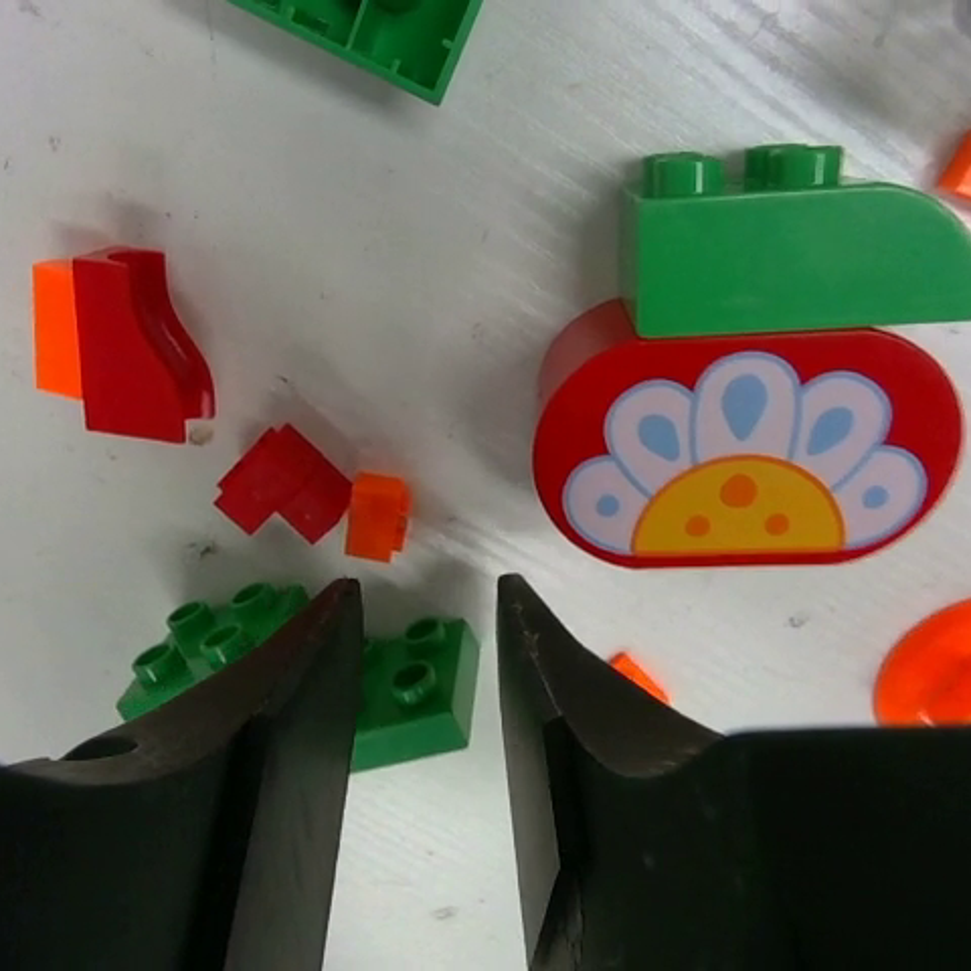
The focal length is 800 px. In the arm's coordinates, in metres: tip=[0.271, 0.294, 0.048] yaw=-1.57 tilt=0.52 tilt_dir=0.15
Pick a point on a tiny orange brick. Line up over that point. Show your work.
Tiny orange brick: pixel (379, 514)
Spot straight below the gripper: (441, 548)
Error right in the image ≈ -0.011 m
Error up in the image ≈ 0.010 m
Image right, in the arm's axes = (cos(yaw), sin(yaw)) = (cos(-1.57), sin(-1.57)) = (0.001, -1.000)
Image up, in the arm's axes = (-sin(yaw), cos(yaw)) = (1.000, 0.001)
Move = error right × image right + error up × image up = -0.011 × (0.001, -1.000) + 0.010 × (1.000, 0.001) = (0.010, 0.011) m
Target = tip + move = (0.271, 0.294) + (0.010, 0.011) = (0.281, 0.305) m
Distance to move = √(0.010² + 0.011²) = 0.015 m
Lined up before moving (within 0.02 m)? 0.015 < 0.02, so yes
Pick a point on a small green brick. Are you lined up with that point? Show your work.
Small green brick: pixel (423, 688)
Spot straight below the gripper: (441, 548)
Error right in the image ≈ -0.001 m
Error up in the image ≈ -0.019 m
Image right, in the arm's axes = (cos(yaw), sin(yaw)) = (cos(-1.57), sin(-1.57)) = (0.001, -1.000)
Image up, in the arm's axes = (-sin(yaw), cos(yaw)) = (1.000, 0.001)
Move = error right × image right + error up × image up = -0.001 × (0.001, -1.000) + (-0.019) × (1.000, 0.001) = (-0.019, 0.001) m
Target = tip + move = (0.271, 0.294) + (-0.019, 0.001) = (0.252, 0.295) m
Distance to move = √((-0.019)² + 0.001²) = 0.019 m
Lined up (within 0.02 m)? 0.019 < 0.02, so yes
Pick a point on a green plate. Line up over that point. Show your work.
Green plate: pixel (207, 636)
Spot straight below the gripper: (441, 548)
Error right in the image ≈ -0.045 m
Error up in the image ≈ -0.012 m
Image right, in the arm's axes = (cos(yaw), sin(yaw)) = (cos(-1.57), sin(-1.57)) = (0.001, -1.000)
Image up, in the arm's axes = (-sin(yaw), cos(yaw)) = (1.000, 0.001)
Move = error right × image right + error up × image up = -0.045 × (0.001, -1.000) + (-0.012) × (1.000, 0.001) = (-0.012, 0.045) m
Target = tip + move = (0.271, 0.294) + (-0.012, 0.045) = (0.259, 0.339) m
Distance to move = √((-0.012)² + 0.045²) = 0.047 m
Lined up before moving (within 0.02 m)? 0.047 ≥ 0.02, so no
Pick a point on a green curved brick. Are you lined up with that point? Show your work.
Green curved brick: pixel (798, 247)
Spot straight below the gripper: (441, 548)
Error right in the image ≈ 0.054 m
Error up in the image ≈ 0.062 m
Image right, in the arm's axes = (cos(yaw), sin(yaw)) = (cos(-1.57), sin(-1.57)) = (0.001, -1.000)
Image up, in the arm's axes = (-sin(yaw), cos(yaw)) = (1.000, 0.001)
Move = error right × image right + error up × image up = 0.054 × (0.001, -1.000) + 0.062 × (1.000, 0.001) = (0.062, -0.054) m
Target = tip + move = (0.271, 0.294) + (0.062, -0.054) = (0.333, 0.240) m
Distance to move = √(0.062² + (-0.054)²) = 0.082 m
Lined up (within 0.02 m)? 0.082 ≥ 0.02, so no
